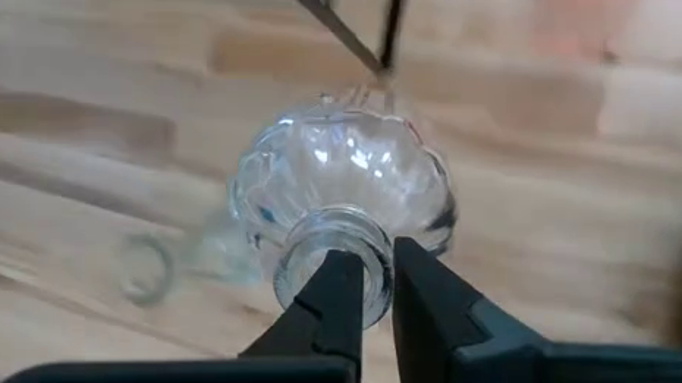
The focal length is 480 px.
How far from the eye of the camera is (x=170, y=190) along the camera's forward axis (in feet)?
1.29

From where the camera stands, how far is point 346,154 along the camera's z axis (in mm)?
145

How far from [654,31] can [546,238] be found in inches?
5.70

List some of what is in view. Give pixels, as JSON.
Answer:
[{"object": "round clear vase", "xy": [342, 179]}]

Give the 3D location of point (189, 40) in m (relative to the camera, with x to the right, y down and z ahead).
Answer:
(-0.124, -0.124, 0.384)

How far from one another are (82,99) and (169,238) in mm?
151

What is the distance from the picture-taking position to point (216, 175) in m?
0.38

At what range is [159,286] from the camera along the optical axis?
39.8 centimetres

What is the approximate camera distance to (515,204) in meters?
0.32

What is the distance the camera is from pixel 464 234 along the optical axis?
1.082 feet

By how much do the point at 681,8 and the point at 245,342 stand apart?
37.6cm

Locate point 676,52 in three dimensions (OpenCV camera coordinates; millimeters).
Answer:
(206, -86, 293)

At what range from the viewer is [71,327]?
1.389 ft

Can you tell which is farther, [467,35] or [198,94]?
[198,94]

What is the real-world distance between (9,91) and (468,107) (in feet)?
1.37

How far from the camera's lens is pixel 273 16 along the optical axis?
1.194 ft

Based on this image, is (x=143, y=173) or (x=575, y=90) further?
(x=143, y=173)

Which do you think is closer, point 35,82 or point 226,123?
point 226,123
